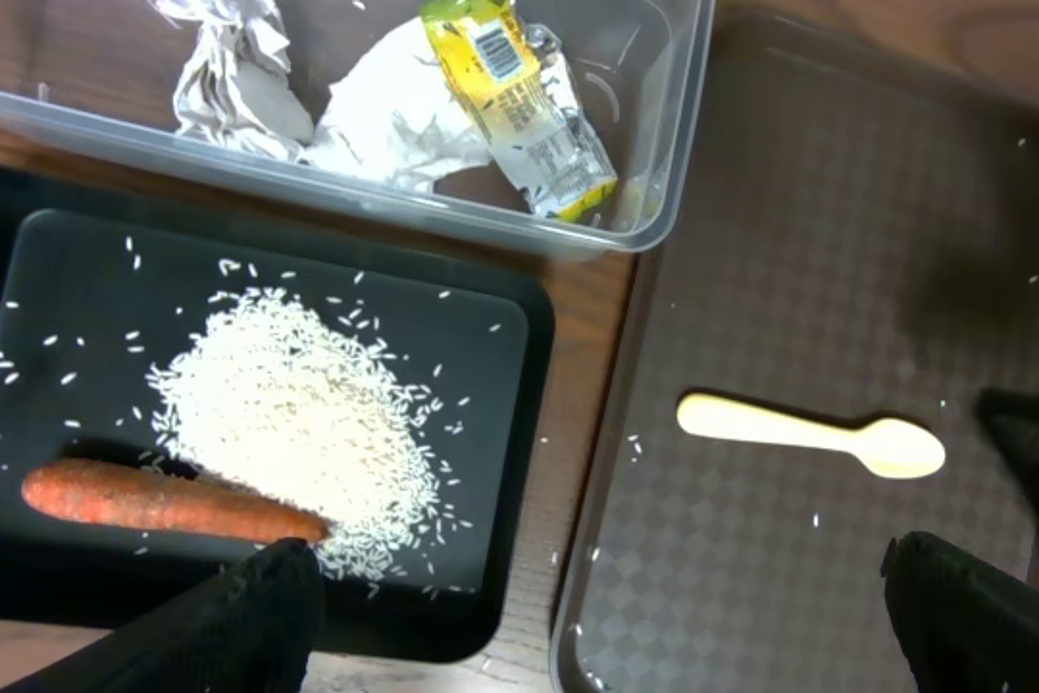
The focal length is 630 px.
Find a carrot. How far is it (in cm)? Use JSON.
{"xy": [87, 491], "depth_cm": 28.0}
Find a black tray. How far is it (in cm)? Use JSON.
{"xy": [62, 570], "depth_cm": 29.5}
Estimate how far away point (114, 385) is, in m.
0.30
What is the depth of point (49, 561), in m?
0.29
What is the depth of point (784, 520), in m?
0.36
